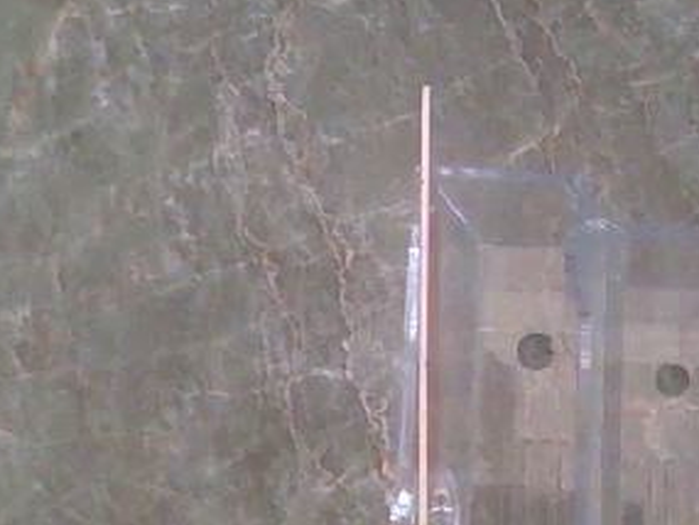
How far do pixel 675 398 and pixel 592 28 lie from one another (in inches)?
3.86

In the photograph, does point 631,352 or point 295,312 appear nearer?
point 631,352

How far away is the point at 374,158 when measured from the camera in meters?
0.249

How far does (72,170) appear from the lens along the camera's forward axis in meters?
0.267

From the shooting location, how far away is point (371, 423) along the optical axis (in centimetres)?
22.8

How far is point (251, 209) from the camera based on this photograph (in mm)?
252

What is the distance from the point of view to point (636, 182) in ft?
0.761

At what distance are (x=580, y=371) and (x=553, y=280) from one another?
23mm

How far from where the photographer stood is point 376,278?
0.239 meters

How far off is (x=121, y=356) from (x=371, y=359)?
6.4 cm

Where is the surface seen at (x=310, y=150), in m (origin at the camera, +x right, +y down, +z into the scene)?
(-0.010, -0.028, 0.253)

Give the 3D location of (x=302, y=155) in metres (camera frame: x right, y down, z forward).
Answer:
(-0.011, -0.027, 0.253)

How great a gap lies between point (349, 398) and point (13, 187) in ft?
0.363

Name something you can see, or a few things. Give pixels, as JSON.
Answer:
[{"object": "card", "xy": [425, 356]}]

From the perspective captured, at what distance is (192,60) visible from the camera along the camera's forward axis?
26.9cm

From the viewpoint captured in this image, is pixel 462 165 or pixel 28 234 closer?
pixel 462 165

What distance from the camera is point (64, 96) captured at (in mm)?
274
